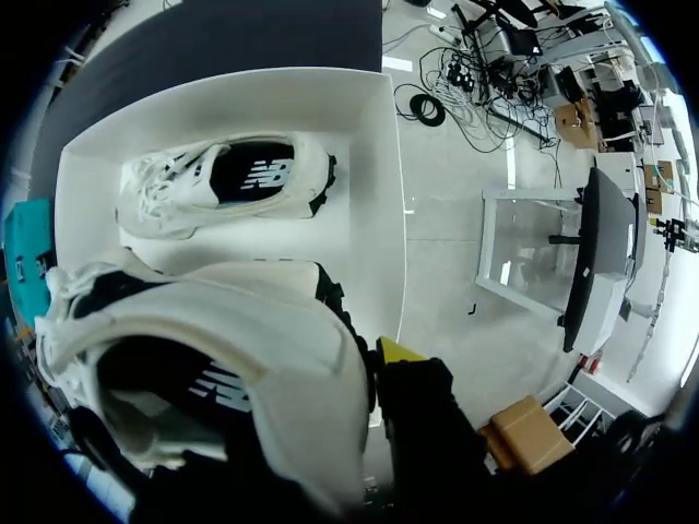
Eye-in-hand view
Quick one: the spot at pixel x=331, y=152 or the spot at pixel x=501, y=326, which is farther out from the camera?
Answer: spot at pixel x=501, y=326
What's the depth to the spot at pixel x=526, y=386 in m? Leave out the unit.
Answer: 1.787
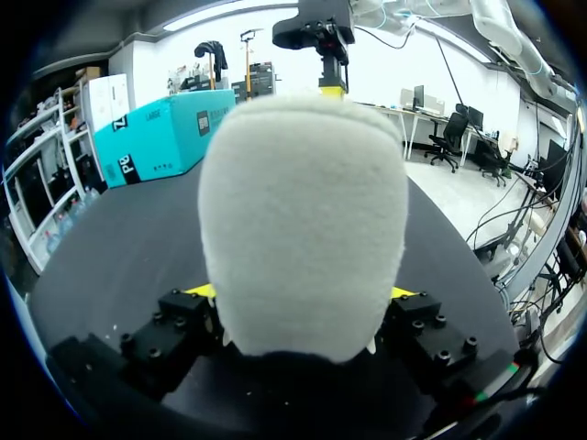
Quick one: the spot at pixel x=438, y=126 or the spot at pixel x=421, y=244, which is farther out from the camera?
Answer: spot at pixel x=438, y=126
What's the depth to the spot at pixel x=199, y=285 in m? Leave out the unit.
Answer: 0.133
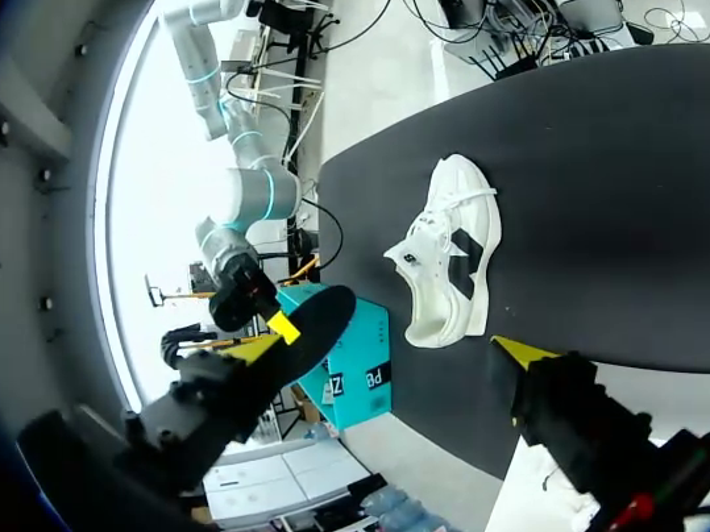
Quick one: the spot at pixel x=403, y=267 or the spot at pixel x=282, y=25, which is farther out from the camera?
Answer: spot at pixel x=282, y=25
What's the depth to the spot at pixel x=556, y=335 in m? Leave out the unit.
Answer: 0.291
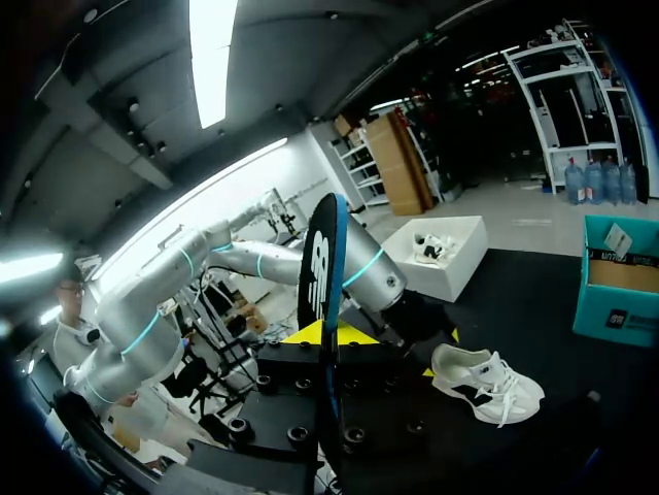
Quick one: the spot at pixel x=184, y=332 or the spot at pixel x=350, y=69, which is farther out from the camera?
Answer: spot at pixel x=350, y=69
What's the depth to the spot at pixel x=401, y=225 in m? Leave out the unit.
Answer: 3.475
